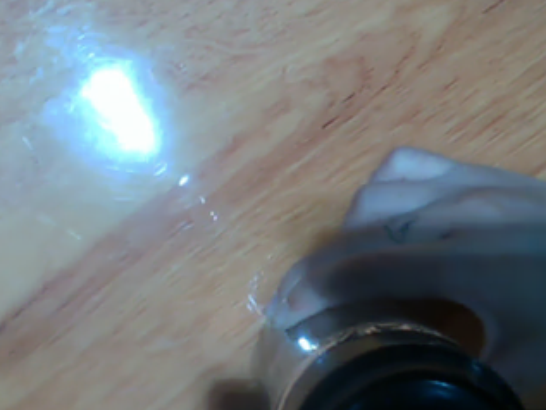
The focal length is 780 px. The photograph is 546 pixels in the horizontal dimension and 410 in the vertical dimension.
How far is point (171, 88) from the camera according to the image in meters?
0.290

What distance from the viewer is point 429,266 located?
269 mm

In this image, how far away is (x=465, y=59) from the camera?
299 millimetres

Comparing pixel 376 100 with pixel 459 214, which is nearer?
pixel 459 214

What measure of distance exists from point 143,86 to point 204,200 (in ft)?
0.155

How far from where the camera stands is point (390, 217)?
0.917 ft

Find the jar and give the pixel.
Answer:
[293,347]

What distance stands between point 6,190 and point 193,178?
69mm

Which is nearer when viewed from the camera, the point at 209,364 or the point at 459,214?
the point at 459,214

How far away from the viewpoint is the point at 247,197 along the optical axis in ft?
0.965

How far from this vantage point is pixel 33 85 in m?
0.286

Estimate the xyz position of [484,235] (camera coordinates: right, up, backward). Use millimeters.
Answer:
(74, -11, -271)

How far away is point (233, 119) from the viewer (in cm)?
29.3

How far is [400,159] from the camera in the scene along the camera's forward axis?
0.291 m

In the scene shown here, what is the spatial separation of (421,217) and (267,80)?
77 millimetres

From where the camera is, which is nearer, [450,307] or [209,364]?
[450,307]

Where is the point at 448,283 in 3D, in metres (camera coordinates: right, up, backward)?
(0.061, -0.027, -0.269)

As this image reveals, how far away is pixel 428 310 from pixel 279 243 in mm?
61
